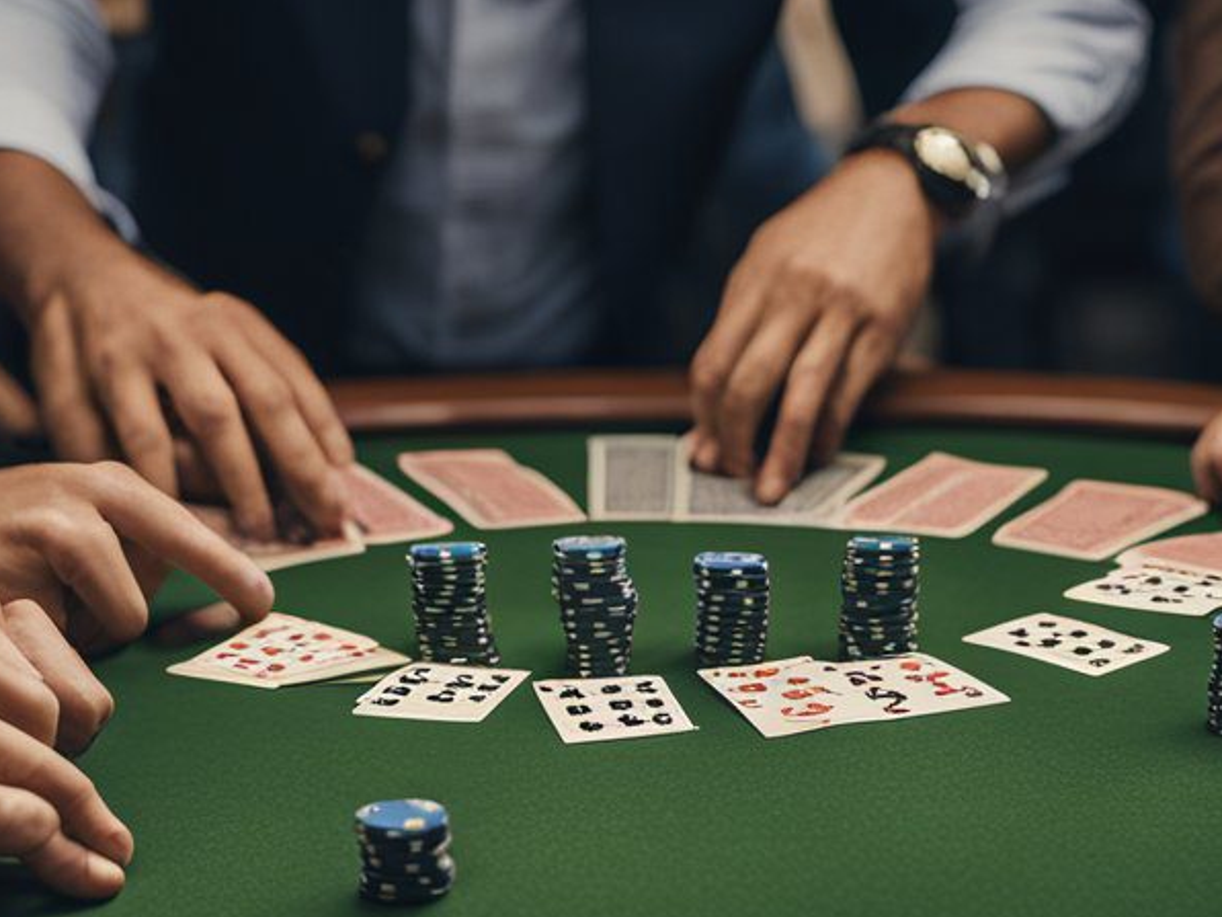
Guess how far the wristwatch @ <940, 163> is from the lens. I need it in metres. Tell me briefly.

That's 1.25 m.

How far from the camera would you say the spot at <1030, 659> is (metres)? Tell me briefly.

Depth: 0.99 m.

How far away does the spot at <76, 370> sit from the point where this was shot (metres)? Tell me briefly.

Depth: 1.13 m.

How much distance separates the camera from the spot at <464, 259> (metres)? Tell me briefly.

Looks like 1.41 m.

